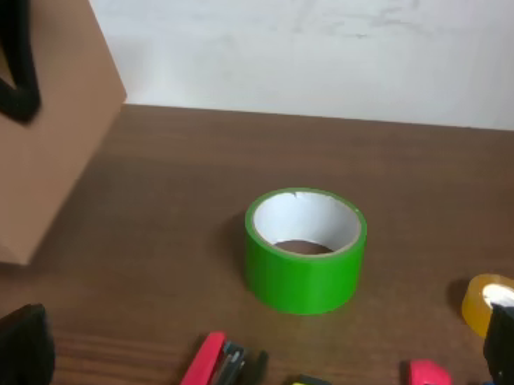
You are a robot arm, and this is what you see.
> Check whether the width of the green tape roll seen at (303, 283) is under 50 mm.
No
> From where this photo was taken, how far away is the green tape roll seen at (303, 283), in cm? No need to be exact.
30
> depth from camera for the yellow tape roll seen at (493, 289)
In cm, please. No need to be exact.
33
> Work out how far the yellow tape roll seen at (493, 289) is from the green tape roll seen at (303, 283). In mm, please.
141
